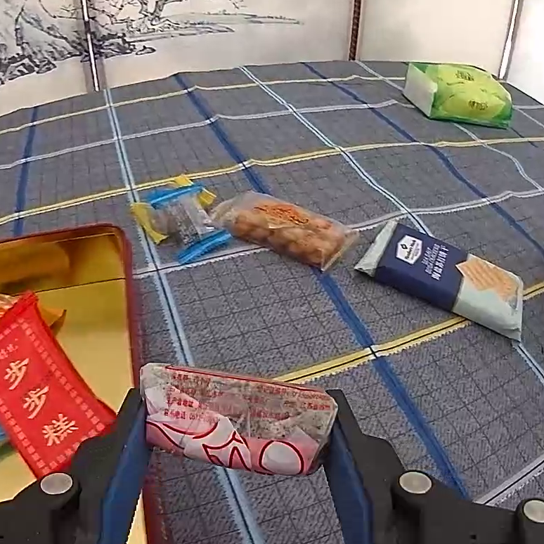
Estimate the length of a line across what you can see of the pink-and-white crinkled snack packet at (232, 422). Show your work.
True span ≈ 2.5 cm
Edge pixels: (225, 466), (241, 376)
Span in the image = √((241 − 225)² + (466 − 376)²) = 91 px
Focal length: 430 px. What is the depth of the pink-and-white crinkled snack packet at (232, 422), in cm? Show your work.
Distance from the camera = focal length × true span ÷ span in the image = 430 × 2.5 ÷ 91 = 11.8 cm
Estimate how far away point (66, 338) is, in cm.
25.4
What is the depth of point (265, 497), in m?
0.189
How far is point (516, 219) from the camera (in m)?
0.341
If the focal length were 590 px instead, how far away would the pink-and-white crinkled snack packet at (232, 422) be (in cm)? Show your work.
Distance from the camera = focal length × true span ÷ span in the image = 590 × 2.5 ÷ 91 = 16.2 cm
